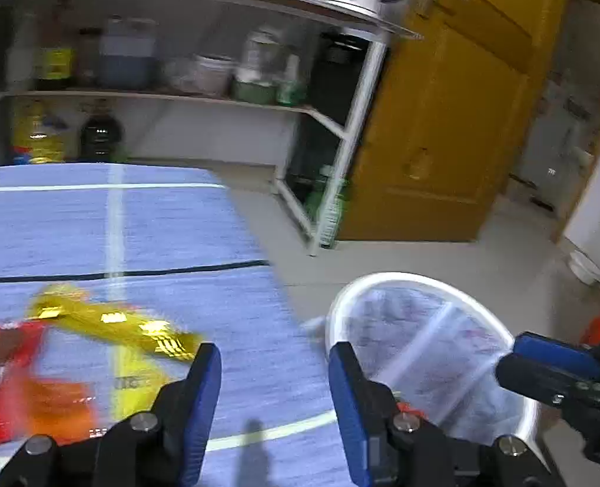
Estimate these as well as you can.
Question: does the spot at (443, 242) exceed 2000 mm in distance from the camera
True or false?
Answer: false

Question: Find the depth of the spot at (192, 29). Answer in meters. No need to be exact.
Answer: 0.99 m

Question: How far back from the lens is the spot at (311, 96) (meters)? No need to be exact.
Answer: 1.16 m

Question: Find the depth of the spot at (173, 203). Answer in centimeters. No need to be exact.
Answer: 38 cm

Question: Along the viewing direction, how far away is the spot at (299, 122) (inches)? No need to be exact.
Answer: 50 in

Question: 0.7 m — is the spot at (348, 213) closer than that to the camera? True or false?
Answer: false

